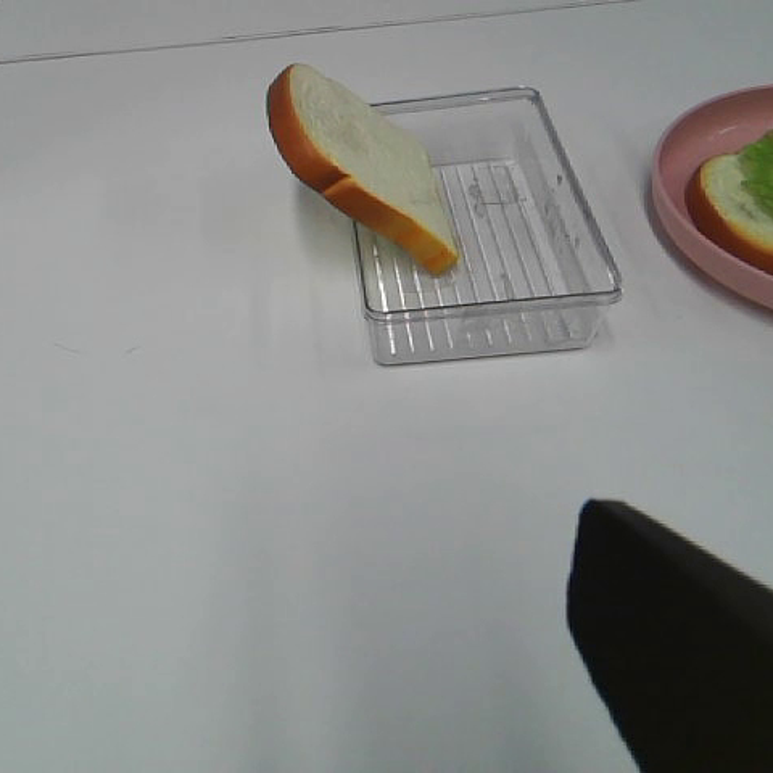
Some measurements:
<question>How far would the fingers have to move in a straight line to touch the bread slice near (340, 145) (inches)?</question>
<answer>14.0</answer>
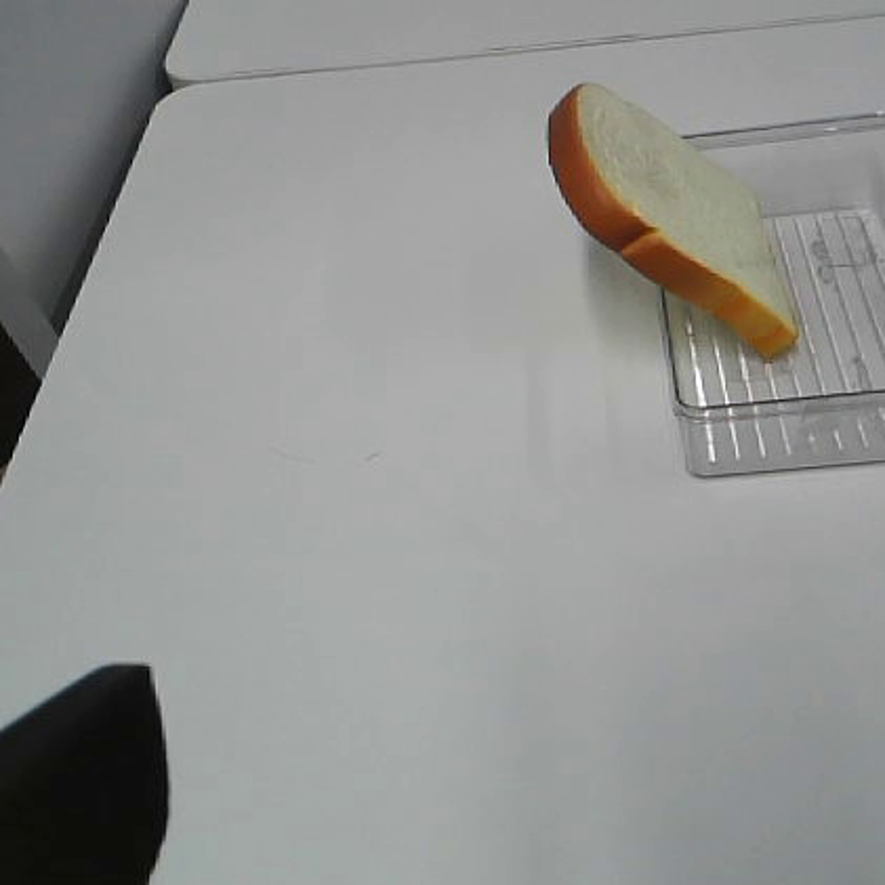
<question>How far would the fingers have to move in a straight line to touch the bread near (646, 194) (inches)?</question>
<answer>13.9</answer>
